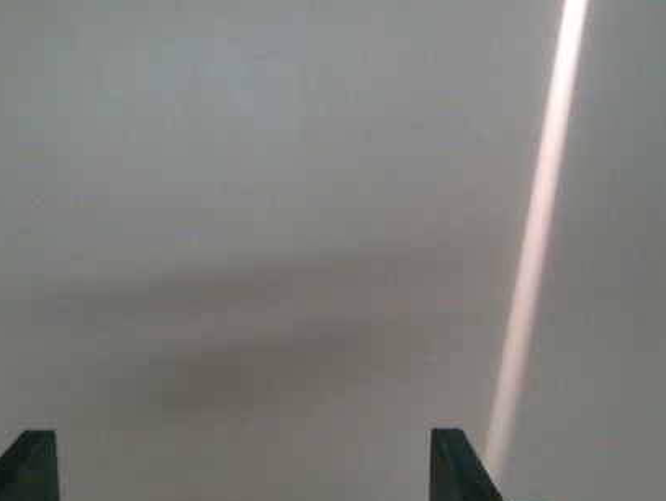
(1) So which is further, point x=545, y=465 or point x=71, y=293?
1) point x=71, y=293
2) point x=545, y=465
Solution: 2
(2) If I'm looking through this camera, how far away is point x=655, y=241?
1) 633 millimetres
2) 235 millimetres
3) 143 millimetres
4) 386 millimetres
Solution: 1
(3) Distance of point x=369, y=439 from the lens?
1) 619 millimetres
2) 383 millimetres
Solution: 1
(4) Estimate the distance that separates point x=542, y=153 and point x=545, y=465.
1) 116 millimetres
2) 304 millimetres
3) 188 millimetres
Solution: 2
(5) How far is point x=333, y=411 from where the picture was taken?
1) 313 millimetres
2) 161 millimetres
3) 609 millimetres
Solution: 3
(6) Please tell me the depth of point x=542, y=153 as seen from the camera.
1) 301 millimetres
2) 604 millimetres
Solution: 2
